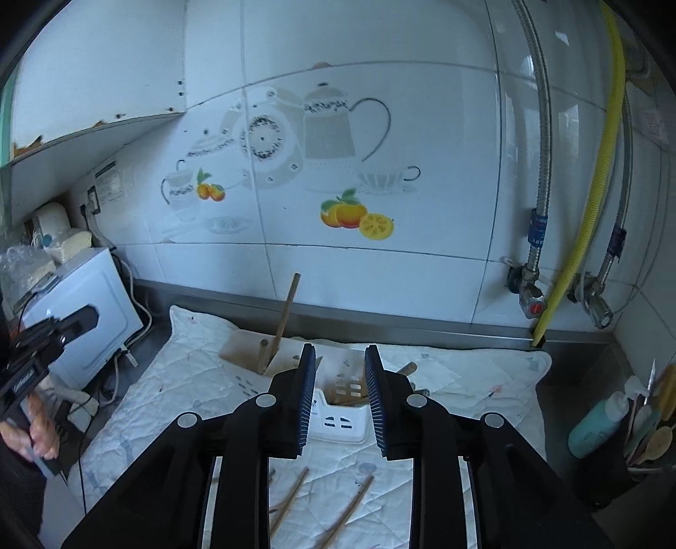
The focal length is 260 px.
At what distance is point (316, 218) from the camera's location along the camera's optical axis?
35.2cm

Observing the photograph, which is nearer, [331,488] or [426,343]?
[331,488]

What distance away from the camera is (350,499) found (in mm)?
253

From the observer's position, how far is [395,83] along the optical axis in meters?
0.227

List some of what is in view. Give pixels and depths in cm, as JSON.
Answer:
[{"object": "white utensil holder", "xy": [338, 418], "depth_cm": 29.3}, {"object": "quilted cloth", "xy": [444, 380], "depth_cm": 38.5}]

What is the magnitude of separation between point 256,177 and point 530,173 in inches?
14.61

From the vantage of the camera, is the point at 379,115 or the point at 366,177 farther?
the point at 366,177

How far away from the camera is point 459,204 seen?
28.4cm

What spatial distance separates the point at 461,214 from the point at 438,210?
0.096 feet

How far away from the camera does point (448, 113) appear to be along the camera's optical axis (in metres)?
0.228

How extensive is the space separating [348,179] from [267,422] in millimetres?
300

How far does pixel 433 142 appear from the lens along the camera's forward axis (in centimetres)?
25.4

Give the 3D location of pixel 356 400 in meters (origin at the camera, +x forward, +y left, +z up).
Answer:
(0.280, -0.022, -0.130)

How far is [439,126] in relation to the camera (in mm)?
241

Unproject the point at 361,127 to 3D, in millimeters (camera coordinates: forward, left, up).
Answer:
(269, -29, 191)

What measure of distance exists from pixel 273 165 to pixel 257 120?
0.073 metres

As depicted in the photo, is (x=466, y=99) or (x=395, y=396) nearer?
(x=395, y=396)

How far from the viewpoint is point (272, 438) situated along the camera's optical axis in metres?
0.065
